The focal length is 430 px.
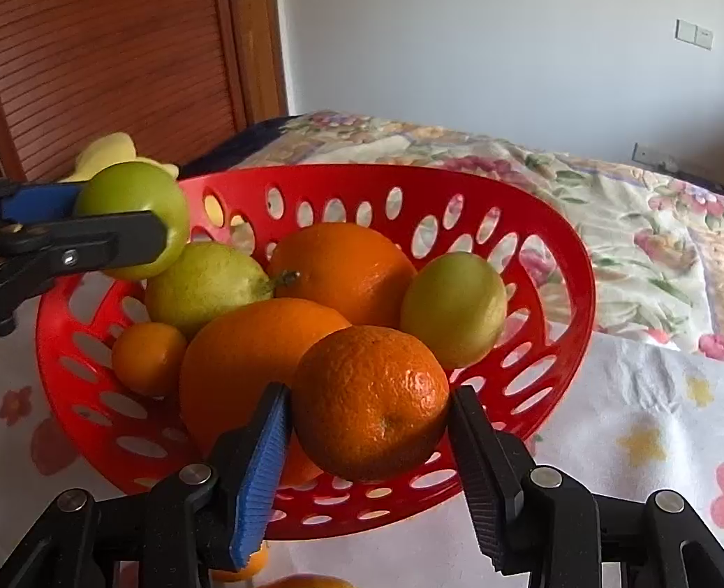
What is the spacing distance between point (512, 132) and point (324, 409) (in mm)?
1961

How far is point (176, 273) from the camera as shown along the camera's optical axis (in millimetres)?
193

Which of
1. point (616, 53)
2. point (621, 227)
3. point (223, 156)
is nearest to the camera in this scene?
point (621, 227)

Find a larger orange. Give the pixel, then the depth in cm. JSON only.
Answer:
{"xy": [247, 363], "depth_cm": 14.8}

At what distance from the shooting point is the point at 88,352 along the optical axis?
6.69 inches

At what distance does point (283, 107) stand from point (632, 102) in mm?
1745

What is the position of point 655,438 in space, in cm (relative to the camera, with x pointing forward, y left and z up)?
(19.4, -16.7, -8.4)

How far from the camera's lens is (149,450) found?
150mm

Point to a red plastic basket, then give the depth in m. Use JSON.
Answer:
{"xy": [562, 265], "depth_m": 0.172}

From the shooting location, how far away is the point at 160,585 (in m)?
0.049

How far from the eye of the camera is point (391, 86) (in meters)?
1.893

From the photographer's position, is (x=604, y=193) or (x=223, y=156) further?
(x=223, y=156)

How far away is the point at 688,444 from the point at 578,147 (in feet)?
5.997

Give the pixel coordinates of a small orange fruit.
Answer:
(255, 564)

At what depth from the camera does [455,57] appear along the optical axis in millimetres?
1660

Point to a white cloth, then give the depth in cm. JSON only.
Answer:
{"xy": [681, 447], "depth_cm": 18.6}

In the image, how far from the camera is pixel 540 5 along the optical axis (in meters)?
1.339

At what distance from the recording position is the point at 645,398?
216 millimetres

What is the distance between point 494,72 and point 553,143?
1.366ft

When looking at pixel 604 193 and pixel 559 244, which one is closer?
pixel 559 244

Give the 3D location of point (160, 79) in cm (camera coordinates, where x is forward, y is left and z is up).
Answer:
(85.1, 48.5, 50.6)
